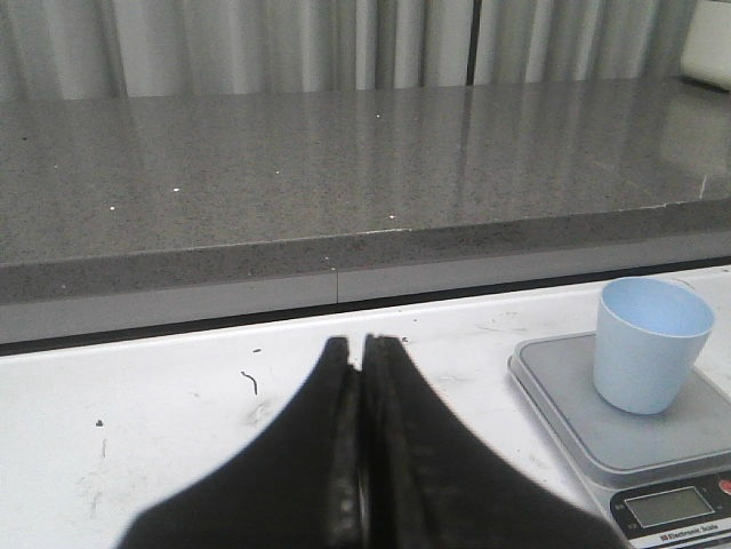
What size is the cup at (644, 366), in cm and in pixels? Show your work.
Physical size ~ 10.0 cm
Endpoints: (635, 413), (662, 282)
Size in the image = sqrt((662 - 635)**2 + (413 - 282)**2) = 134 px
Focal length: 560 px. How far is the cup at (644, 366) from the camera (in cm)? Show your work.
Distance = focal length * physical size / size in the image = 560 * 10.0 / 134 = 41.8 cm
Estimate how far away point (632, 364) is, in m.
0.397
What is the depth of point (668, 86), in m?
1.173
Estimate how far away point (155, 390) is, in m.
0.499
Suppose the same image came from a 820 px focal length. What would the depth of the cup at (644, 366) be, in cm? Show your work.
Distance = focal length * physical size / size in the image = 820 * 10.0 / 134 = 61.2 cm
